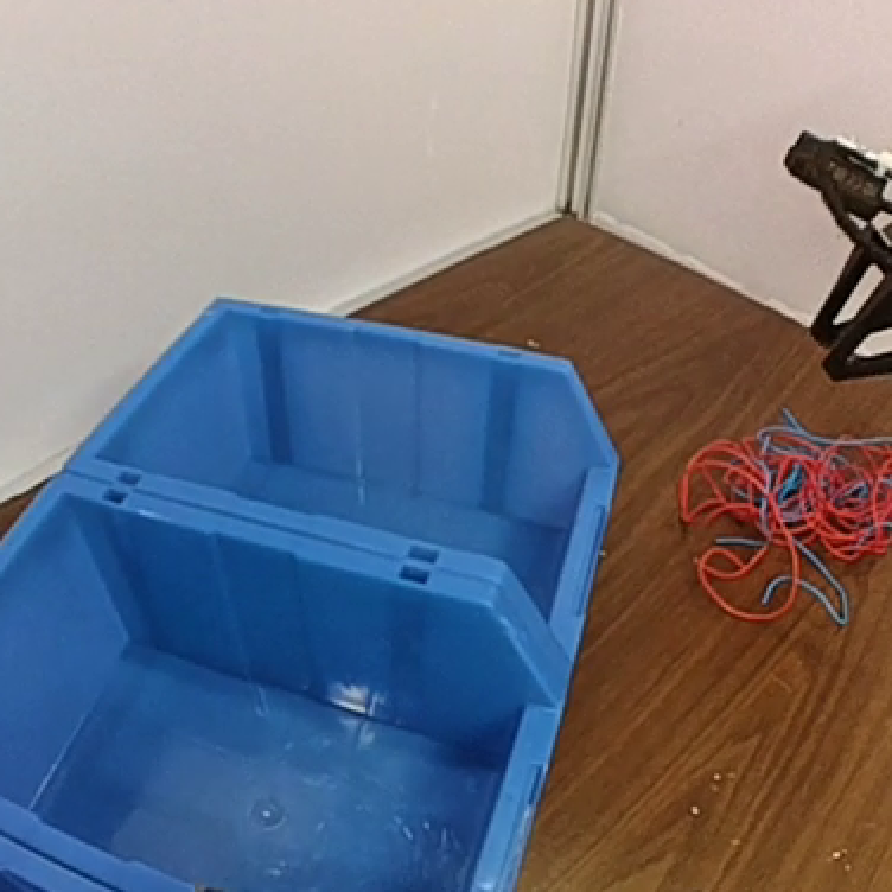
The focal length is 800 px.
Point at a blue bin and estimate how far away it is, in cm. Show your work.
Pixel: (392, 440)
Edges: (163, 358), (603, 521)
Apparent span = sqrt((603 - 163)^2 + (521 - 358)^2) = 469 px
Actual span ≈ 24.1 cm
Depth = focal length * actual span / apparent span = 800 * 24.1 / 469 = 41.1 cm
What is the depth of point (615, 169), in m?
0.766
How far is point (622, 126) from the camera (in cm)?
73.2
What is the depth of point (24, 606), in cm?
31.0
